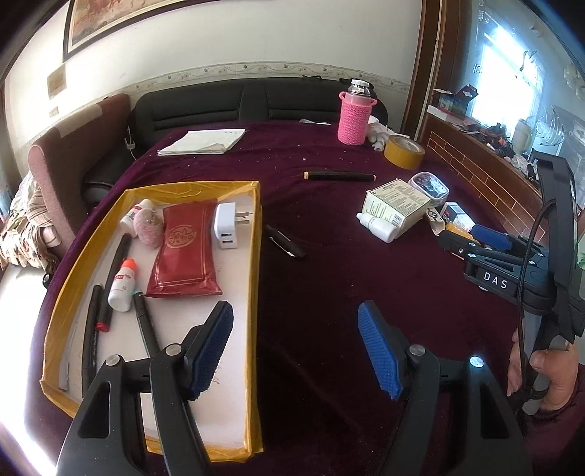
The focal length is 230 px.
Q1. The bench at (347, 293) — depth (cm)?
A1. 23.7 cm

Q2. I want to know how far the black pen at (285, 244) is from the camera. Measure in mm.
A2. 274 mm

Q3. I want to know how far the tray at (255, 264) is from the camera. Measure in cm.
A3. 21.6 cm

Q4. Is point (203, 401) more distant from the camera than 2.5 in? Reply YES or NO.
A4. YES

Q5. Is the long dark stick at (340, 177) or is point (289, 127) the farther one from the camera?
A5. point (289, 127)

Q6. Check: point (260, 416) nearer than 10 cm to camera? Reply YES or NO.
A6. NO

